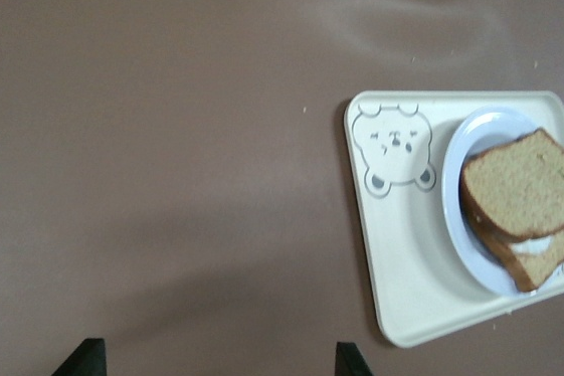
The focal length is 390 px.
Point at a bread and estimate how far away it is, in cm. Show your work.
Position in the image: (512, 185)
Endpoints: (512, 143), (512, 277)
Size in pixels = 277 − 143 = 134 px
True size ≈ 15.4 cm
Distance = focal length × true size ÷ size in pixels = 390 × 15.4 ÷ 134 = 44.8 cm
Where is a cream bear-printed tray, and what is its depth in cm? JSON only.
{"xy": [427, 297], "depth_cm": 42.6}
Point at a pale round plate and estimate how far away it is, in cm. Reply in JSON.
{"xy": [492, 126], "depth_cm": 45.1}
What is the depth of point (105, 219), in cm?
30.9
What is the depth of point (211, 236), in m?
0.341
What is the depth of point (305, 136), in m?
0.389
